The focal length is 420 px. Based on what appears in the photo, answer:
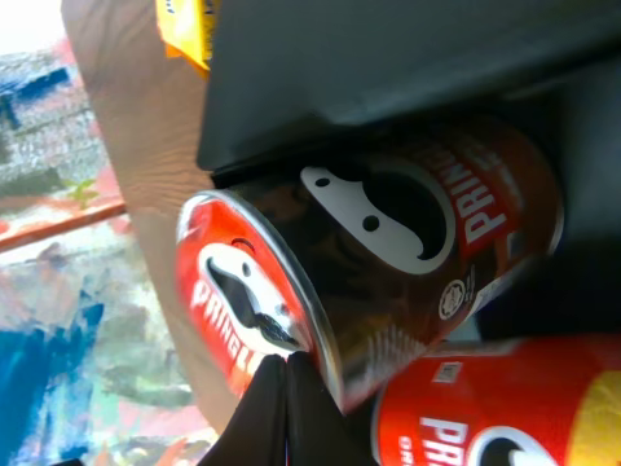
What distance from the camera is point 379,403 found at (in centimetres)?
14.2

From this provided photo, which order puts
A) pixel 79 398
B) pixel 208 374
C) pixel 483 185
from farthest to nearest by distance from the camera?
pixel 79 398 > pixel 208 374 > pixel 483 185

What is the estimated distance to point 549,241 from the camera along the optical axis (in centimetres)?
13.5

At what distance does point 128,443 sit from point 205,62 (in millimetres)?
1094

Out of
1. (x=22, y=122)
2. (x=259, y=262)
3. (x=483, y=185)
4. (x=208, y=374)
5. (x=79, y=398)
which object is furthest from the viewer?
(x=79, y=398)

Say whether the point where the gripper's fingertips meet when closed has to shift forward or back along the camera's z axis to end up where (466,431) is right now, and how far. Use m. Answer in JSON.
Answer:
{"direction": "forward", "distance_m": 0.021}

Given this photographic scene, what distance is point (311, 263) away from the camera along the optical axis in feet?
0.299

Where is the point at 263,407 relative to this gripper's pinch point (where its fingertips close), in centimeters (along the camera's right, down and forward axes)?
(-0.1, -0.5, -2.5)

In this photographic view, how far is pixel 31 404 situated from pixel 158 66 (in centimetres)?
91.8

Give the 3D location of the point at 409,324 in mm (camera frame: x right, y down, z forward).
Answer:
(23, 21, 100)

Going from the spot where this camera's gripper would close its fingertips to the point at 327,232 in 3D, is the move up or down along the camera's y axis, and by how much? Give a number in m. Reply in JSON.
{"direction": "up", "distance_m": 0.035}

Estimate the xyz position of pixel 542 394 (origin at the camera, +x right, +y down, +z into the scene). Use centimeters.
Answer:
(5.6, 3.9, 10.6)

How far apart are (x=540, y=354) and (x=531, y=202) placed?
0.140ft

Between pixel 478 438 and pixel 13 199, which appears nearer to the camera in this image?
pixel 478 438

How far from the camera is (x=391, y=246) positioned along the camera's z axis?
0.329 ft

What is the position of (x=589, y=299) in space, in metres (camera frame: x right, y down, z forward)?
(0.087, 0.021, 0.137)

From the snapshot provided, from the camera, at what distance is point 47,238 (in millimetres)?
906

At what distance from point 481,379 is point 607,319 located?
4.7cm

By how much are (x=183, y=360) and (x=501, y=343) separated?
0.775m

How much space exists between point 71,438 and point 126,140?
79.8cm

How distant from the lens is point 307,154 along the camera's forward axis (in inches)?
4.40

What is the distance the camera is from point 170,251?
584 mm

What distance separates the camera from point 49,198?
2.947ft

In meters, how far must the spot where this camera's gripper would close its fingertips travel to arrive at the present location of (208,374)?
0.606

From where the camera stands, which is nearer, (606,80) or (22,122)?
(606,80)

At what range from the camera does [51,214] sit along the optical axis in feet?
2.966

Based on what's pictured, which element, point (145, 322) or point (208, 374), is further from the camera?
point (145, 322)
